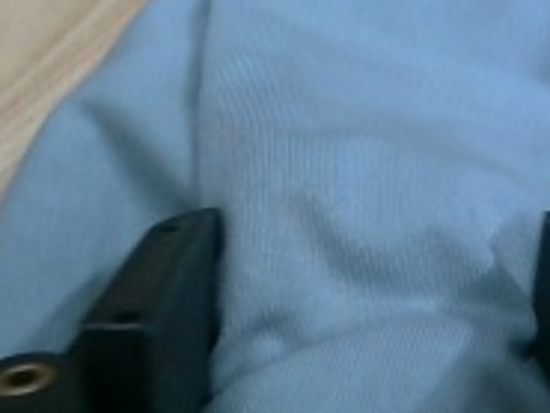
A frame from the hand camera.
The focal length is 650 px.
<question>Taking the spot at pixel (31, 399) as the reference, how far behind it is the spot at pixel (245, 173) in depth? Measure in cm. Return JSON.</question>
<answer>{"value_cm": 3.8}</answer>
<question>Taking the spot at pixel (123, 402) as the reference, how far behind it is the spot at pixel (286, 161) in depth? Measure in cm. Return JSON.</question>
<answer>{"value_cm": 3.1}</answer>
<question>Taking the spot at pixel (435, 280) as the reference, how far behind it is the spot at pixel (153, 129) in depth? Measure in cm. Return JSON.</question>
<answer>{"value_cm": 2.1}</answer>
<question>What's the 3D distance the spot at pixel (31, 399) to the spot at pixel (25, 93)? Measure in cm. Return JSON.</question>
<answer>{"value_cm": 10.2}</answer>
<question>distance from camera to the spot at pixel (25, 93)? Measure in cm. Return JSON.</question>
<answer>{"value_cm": 14.7}</answer>
